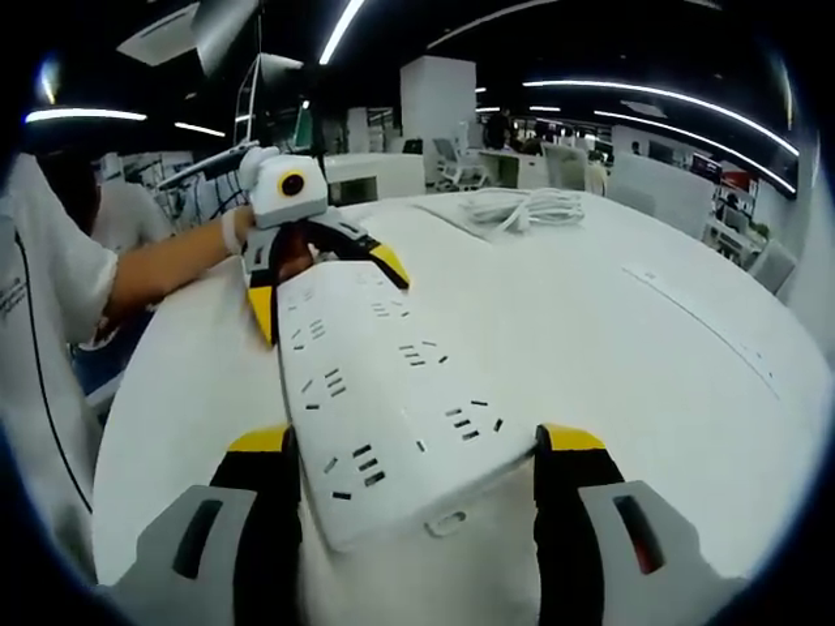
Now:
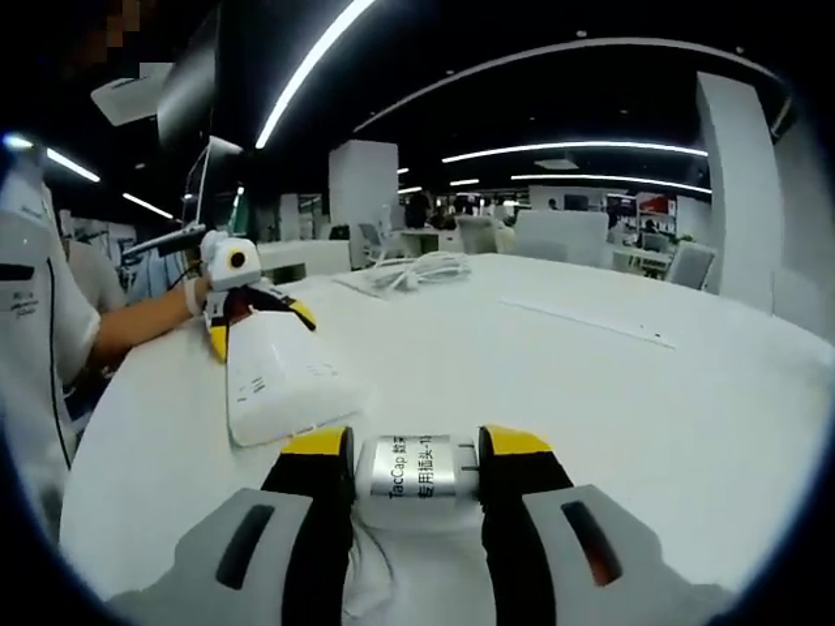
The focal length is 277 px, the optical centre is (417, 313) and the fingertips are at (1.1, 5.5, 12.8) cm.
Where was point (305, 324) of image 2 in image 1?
[393, 280]
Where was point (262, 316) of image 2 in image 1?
[330, 269]
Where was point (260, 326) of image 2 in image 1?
[327, 286]
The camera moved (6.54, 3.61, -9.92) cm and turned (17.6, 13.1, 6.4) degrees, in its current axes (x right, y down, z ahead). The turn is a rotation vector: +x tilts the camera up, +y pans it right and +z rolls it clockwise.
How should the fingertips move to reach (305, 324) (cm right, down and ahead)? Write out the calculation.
Match in image 1: (393, 280)
Lens distortion: small
Corrected for the turn = (393, 280) rotated by (-17.6, -13.1, -6.4) degrees = (327, 373)
Shift in y = 373 - 324 = 49 px
Pixels from centre = 373 - 313 = 60 px
Depth = (focal length * move down - pixels from centre * move ahead) / shift = (277 * 3.61 - 60 * (-9.92)) / 49 = (999.97 - (-595.2)) / 49 = 1595.17 / 49 = 32.6 cm
Right of the camera ~ -14.0 cm
Down from the camera ~ 1.3 cm
Offset = (right, down, depth) - fingertips = (-14.0, 1.3, 32.6) - (1.1, 5.5, 12.8) = (-15.1, -4.2, 19.8) cm
Between the fingers? no
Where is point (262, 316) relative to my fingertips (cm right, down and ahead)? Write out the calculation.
Match in image 1: (330, 269)
Lens distortion: large, but it mostly cancels out here
Corrected for the turn = (330, 269) rotated by (-17.6, -13.1, -6.4) degrees = (253, 370)
Shift in y = 370 - 316 = 54 px
Pixels from centre = 370 - 313 = 57 px
Depth = (focal length * move down - pixels from centre * move ahead) / shift = (277 * 3.61 - 57 * (-9.92)) / 54 = (999.97 - (-565.44)) / 54 = 1565.41 / 54 = 29.0 cm
Right of the camera ~ -18.2 cm
Down from the camera ~ 0.3 cm
Offset = (right, down, depth) - fingertips = (-18.2, 0.3, 29.0) - (1.1, 5.5, 12.8) = (-19.3, -5.2, 16.2) cm
Between the fingers? no
